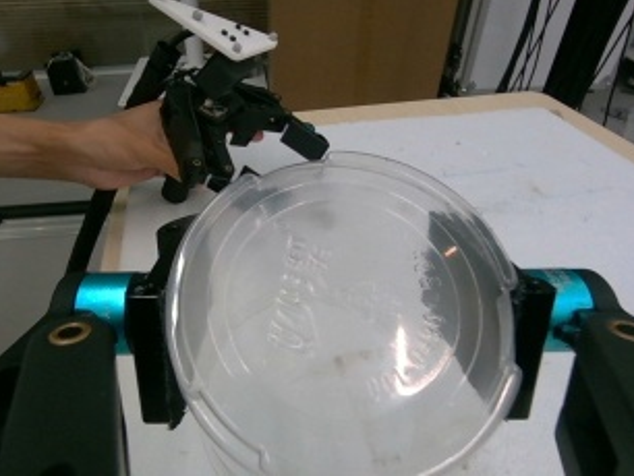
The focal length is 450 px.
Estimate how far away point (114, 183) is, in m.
0.37
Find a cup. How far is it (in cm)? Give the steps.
Pixel: (344, 321)
Endpoints: (166, 313), (510, 313)
Size in pixels = 510 − 166 = 344 px
Physical size ≈ 6.5 cm
Depth = focal length × physical size / size in pixels = 450 × 6.5 / 344 = 8.5 cm
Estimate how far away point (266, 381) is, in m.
0.08
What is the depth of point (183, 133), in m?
0.31
